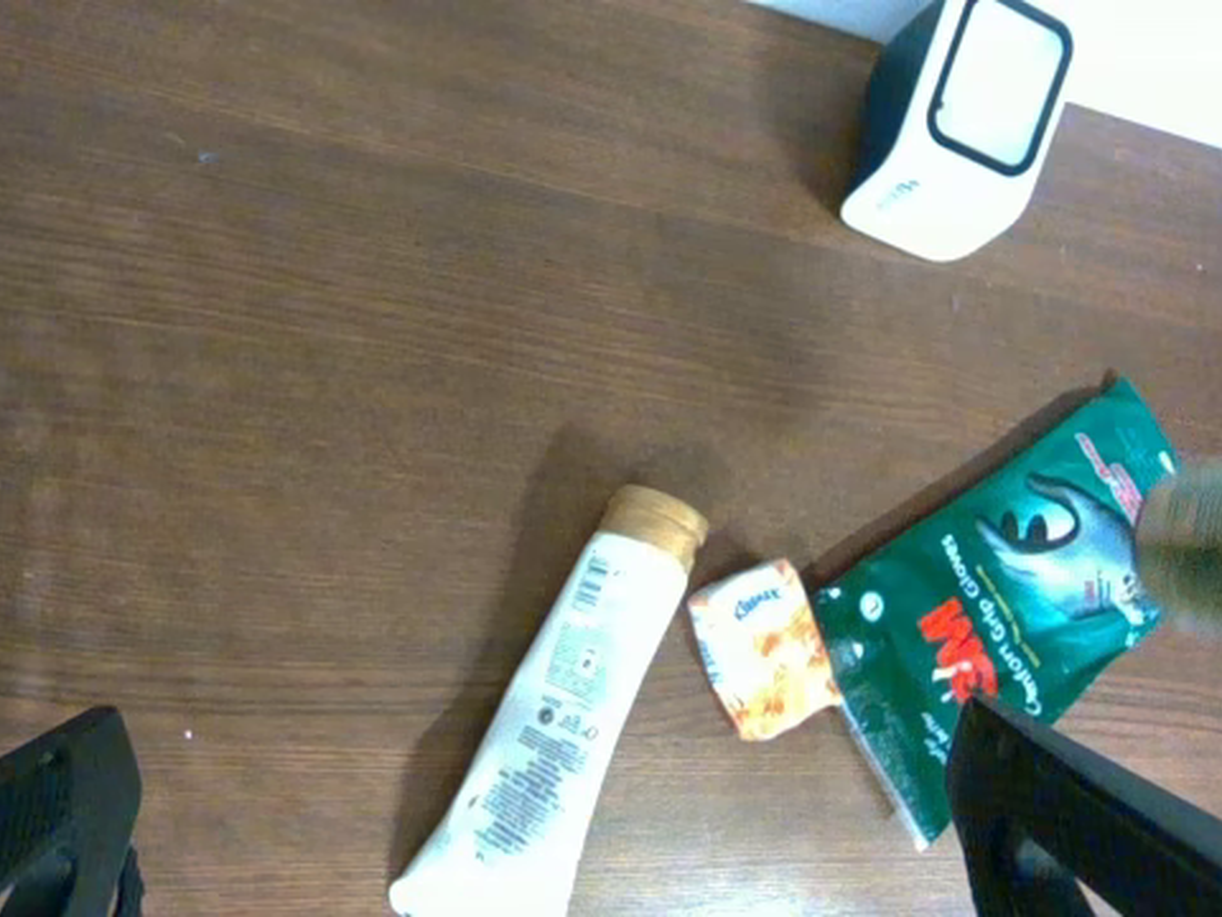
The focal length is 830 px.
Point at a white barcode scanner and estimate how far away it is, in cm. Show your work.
Location: (966, 87)
Edges: (865, 93), (1042, 152)
Span in pixels = sqrt((1042 - 865)**2 + (152 - 93)**2) = 187 px
Real span ~ 10.6 cm
Depth = focal length * real span / span in pixels = 830 * 10.6 / 187 = 47.0 cm
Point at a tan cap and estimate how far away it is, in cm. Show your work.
Location: (650, 518)
Edges: (610, 499), (701, 544)
Span in pixels = sqrt((701 - 610)**2 + (544 - 499)**2) = 102 px
Real span ~ 4.6 cm
Depth = focal length * real span / span in pixels = 830 * 4.6 / 102 = 37.4 cm
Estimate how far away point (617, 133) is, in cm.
44.8
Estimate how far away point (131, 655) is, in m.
0.34
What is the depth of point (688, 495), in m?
0.43
